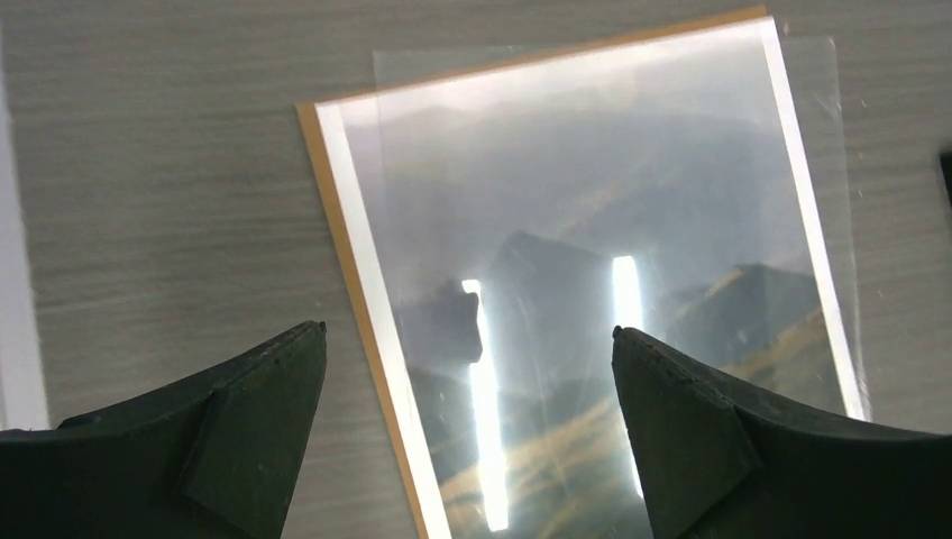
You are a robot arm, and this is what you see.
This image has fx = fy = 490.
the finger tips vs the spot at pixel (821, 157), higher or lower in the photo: Lower.
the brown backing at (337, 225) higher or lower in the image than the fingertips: Higher.
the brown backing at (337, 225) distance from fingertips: 15 centimeters.
